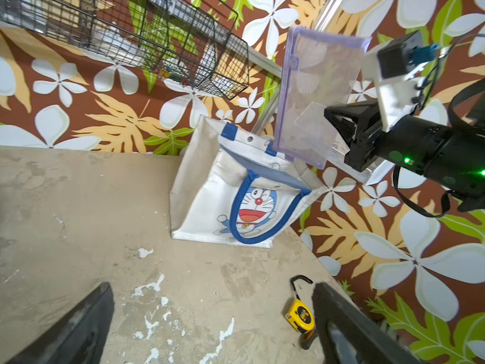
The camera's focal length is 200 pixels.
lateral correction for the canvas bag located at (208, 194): left
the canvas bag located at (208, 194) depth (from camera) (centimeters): 43
